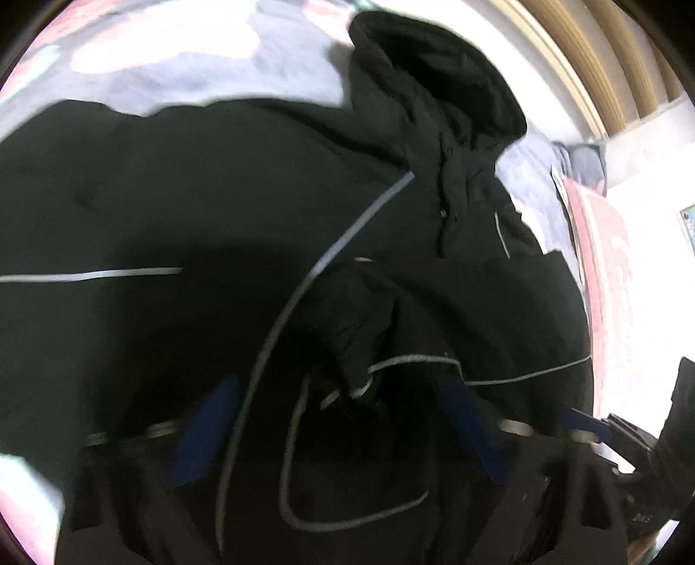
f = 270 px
- the black hooded jacket at column 216, row 195 camera range (millimeters): 120
- the spot at pixel column 293, row 85 / the black hooded jacket at column 216, row 195 distance (millimeters): 156
- the spot at pixel column 341, row 133 minus the spot at pixel column 332, row 383 depth (millimeters): 41
- the spot at pixel column 381, row 135 depth (from camera) (millimeters): 174
